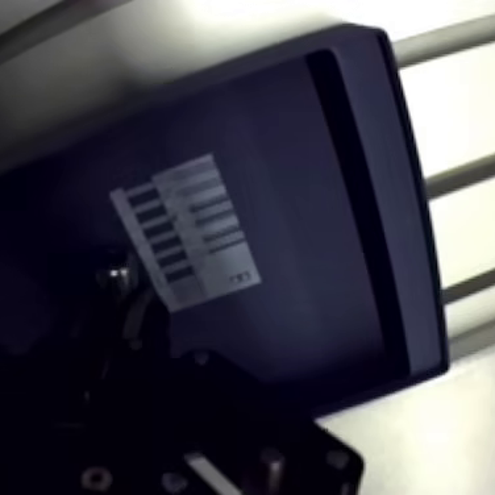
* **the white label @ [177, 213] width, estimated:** 4 centimeters
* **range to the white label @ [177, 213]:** 16 centimeters
